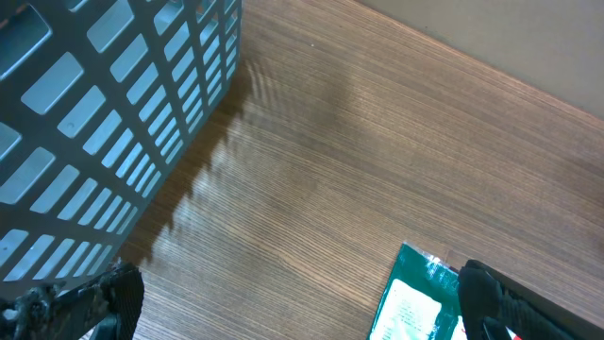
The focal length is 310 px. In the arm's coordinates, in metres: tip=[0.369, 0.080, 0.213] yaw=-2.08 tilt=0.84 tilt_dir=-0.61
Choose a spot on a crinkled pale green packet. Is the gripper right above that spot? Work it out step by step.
Crinkled pale green packet: at (418, 313)
Where the gripper would land: (275, 287)
Error right in the image ≈ 0.143 m
Error up in the image ≈ -0.023 m
Image right, in the arm's axes = (cos(yaw), sin(yaw)) = (cos(-2.08), sin(-2.08)) = (-0.487, -0.873)
Image up, in the arm's axes = (-sin(yaw), cos(yaw)) = (0.873, -0.487)
Move = error right · image right + error up · image up = 0.143 · (-0.487, -0.873) + (-0.023) · (0.873, -0.487) = (-0.090, -0.114) m
Goal = tip + move = (0.369, 0.080) + (-0.090, -0.114) = (0.279, -0.034) m
Distance to move = √((-0.090)² + (-0.114)²) = 0.145 m
Lined up (within 0.02 m)? 0.145 ≥ 0.02, so no
